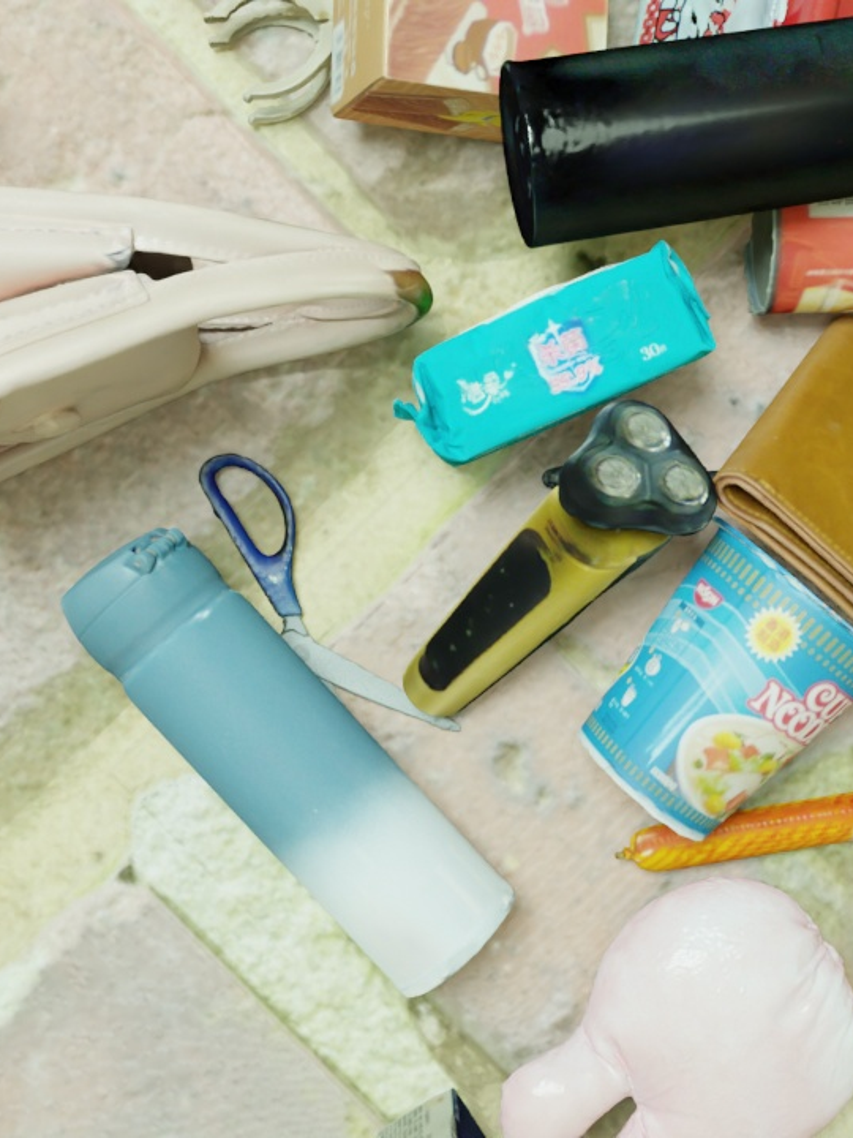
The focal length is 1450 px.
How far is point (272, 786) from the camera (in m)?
0.566
